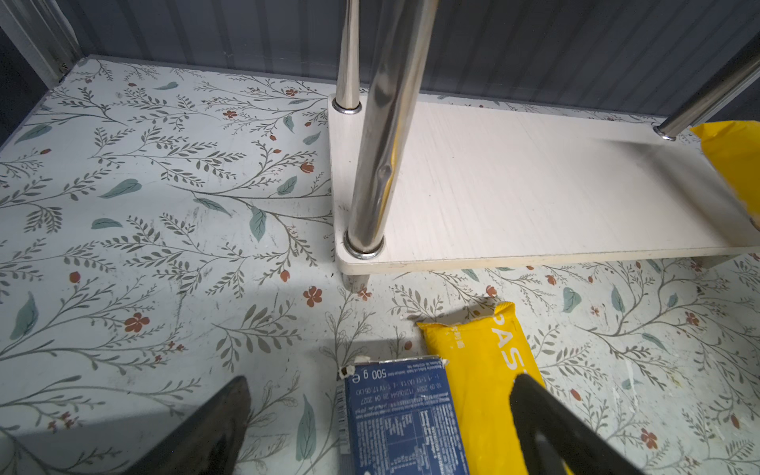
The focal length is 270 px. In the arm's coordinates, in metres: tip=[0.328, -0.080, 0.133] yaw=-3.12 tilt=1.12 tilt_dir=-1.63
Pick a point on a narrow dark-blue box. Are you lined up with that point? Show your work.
Narrow dark-blue box: pixel (403, 420)
Spot straight below the gripper: (356, 414)
Error right in the picture ≈ 0.030 m
Error up in the picture ≈ -0.003 m
Picture right, in the arm's axes = (cos(yaw), sin(yaw)) = (cos(-3.12), sin(-3.12)) = (-1.000, -0.022)
Picture up, in the arm's axes = (-sin(yaw), cos(yaw)) = (0.022, -1.000)
Move = error right × picture right + error up × picture up = 0.030 × (-1.000, -0.022) + (-0.003) × (0.022, -1.000) = (-0.030, 0.002) m
New position = tip + move = (0.328, -0.080) + (-0.030, 0.002) = (0.298, -0.078) m
Distance to move = √((-0.030)² + 0.002²) = 0.030 m
Lined up (within 0.02 m)? 0.030 ≥ 0.02, so no
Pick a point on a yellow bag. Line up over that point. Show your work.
Yellow bag: pixel (481, 369)
Spot straight below the gripper: (356, 414)
Error right in the picture ≈ 0.092 m
Error up in the picture ≈ 0.028 m
Picture right, in the arm's axes = (cos(yaw), sin(yaw)) = (cos(-3.12), sin(-3.12)) = (-1.000, -0.022)
Picture up, in the arm's axes = (-sin(yaw), cos(yaw)) = (0.022, -1.000)
Move = error right × picture right + error up × picture up = 0.092 × (-1.000, -0.022) + 0.028 × (0.022, -1.000) = (-0.091, -0.030) m
New position = tip + move = (0.328, -0.080) + (-0.091, -0.030) = (0.237, -0.110) m
Distance to move = √((-0.091)² + (-0.030)²) = 0.096 m
Lined up to begin with (within 0.02 m)? 0.096 ≥ 0.02, so no
